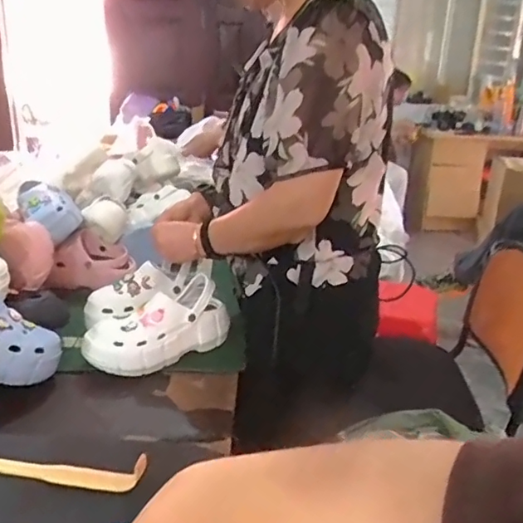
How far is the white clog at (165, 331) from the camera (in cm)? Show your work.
Edges: (92, 366), (222, 303)
Actual span ≈ 26.6 cm
Span in the image = √((222 − 92)² + (366 − 303)²) = 144 px
Focal length ≈ 550 px
Depth = focal length × actual span / span in the image = 550 × 26.6 / 144 = 101.6 cm
